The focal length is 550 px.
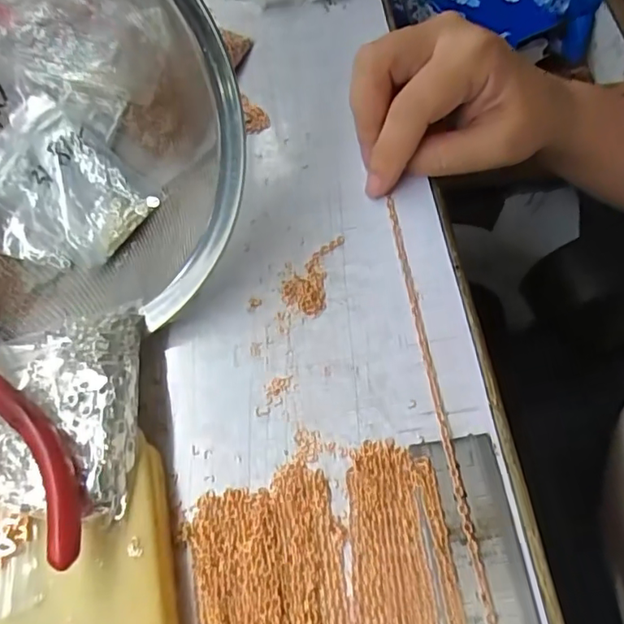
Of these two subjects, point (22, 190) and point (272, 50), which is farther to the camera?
point (272, 50)

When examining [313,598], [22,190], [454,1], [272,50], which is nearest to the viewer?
[313,598]

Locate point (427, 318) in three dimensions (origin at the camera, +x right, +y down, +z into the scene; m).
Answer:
(0.046, 0.002, 0.217)

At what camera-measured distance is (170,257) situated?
229 mm

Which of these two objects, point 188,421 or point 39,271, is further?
point 39,271

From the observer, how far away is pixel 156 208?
0.239 m

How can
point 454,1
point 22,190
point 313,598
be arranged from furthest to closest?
point 454,1 → point 22,190 → point 313,598

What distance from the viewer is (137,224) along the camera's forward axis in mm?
240

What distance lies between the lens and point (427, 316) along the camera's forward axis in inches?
8.56

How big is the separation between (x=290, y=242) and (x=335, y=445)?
0.089 m

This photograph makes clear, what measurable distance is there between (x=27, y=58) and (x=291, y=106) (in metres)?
0.129

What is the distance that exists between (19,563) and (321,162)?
193 mm

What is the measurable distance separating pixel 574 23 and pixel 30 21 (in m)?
0.352

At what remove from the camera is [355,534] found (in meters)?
0.190

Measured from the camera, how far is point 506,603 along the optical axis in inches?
6.92

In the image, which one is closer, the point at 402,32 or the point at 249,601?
the point at 249,601

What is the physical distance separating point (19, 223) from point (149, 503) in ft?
0.446

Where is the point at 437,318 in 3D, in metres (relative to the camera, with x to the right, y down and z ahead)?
(0.050, 0.002, 0.217)

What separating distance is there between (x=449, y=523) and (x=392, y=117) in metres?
0.156

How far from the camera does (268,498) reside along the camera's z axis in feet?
0.646

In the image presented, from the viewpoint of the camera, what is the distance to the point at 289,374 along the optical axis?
216mm

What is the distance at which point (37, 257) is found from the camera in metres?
0.243

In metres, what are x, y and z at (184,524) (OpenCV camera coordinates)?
(-0.044, 0.074, 0.198)
